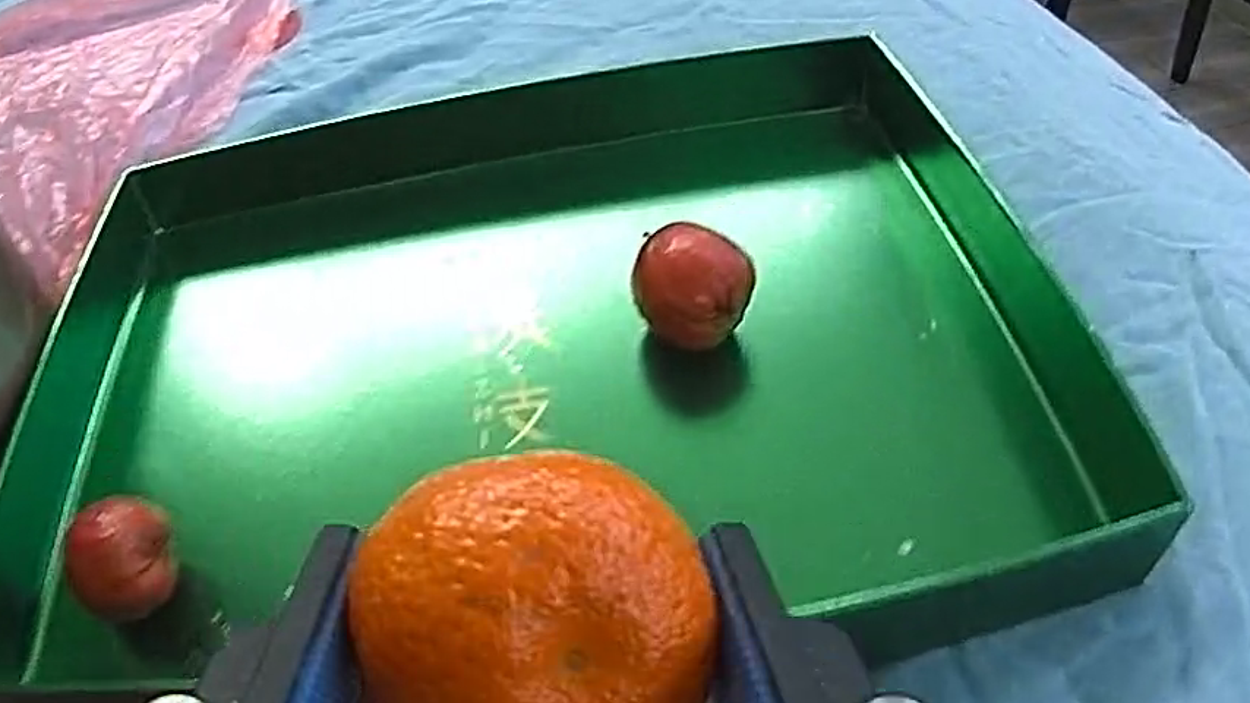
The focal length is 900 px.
If the two vertical halves of the frame changed places, would the part of the green tray at (293, 324) be found to the right of the centre line? Answer in JSON. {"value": "yes"}
Swinging the camera to the right, is the green tray at (293, 324) lost from view earlier or later than the middle of the current shot? Answer in JSON. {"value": "earlier"}
